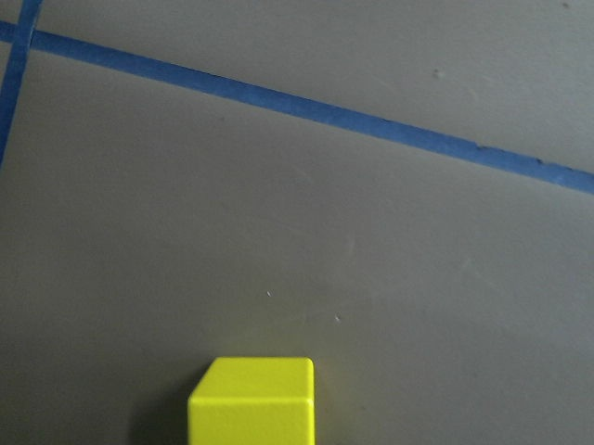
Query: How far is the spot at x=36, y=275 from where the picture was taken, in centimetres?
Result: 21.8
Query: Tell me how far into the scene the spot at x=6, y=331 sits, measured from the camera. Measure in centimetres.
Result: 21.9
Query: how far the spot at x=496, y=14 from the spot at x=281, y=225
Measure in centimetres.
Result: 14.9
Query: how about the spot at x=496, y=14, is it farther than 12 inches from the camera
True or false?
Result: False.
